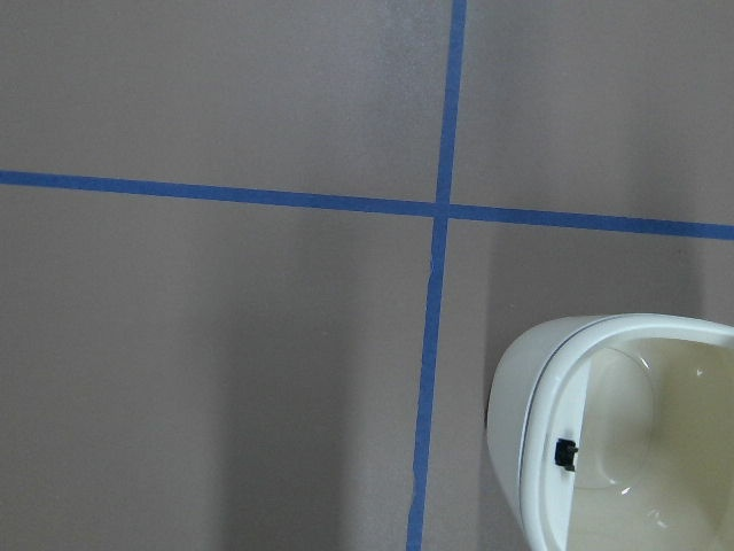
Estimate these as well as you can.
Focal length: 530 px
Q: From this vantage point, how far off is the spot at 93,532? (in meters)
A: About 0.373 meters from the camera.
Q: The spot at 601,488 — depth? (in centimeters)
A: Roughly 35.2 centimeters from the viewpoint.
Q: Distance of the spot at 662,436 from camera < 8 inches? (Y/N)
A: N.
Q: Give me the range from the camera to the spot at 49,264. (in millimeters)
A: 386 millimeters from the camera.
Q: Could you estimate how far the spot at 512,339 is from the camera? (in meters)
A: Estimated at 0.366 meters.
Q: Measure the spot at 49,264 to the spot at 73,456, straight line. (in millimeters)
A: Close to 139 millimeters.
